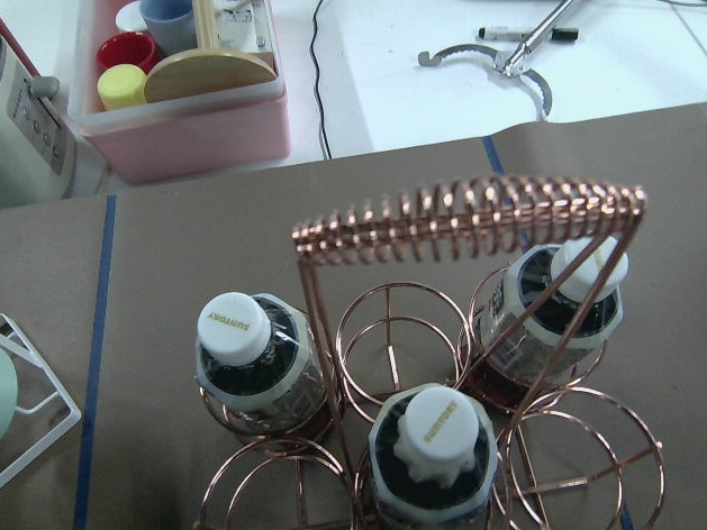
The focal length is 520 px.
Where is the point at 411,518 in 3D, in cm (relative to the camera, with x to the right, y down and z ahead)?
(2.6, 11.4, 23.4)

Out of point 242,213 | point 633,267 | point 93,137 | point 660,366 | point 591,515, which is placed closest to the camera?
point 591,515

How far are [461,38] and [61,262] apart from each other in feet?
2.066

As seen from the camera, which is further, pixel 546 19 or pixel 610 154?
pixel 546 19

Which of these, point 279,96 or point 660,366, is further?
point 279,96

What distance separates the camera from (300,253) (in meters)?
0.133

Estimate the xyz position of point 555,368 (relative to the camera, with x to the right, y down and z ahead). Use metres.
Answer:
(0.114, 0.058, 0.293)

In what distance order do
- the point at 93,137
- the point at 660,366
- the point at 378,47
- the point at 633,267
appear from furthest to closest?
the point at 378,47, the point at 93,137, the point at 633,267, the point at 660,366

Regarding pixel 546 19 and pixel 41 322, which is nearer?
pixel 41 322

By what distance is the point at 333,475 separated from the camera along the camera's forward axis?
40.1 cm

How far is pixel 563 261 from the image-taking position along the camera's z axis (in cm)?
24.4

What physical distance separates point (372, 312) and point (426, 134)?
33.3cm

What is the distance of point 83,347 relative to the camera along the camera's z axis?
1.526 ft

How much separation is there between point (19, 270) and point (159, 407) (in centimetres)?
21.1

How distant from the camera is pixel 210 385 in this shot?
0.850 ft

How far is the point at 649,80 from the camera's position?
2.403 ft

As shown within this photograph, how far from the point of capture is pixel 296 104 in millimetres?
742

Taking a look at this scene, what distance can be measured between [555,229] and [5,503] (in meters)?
0.465

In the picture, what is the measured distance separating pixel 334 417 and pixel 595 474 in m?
0.264

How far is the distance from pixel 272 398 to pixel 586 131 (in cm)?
46.3

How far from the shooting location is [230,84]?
1.909 feet

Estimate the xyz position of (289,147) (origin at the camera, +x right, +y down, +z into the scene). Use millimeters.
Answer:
(-84, -153, 684)

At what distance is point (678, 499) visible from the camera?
38.0 centimetres
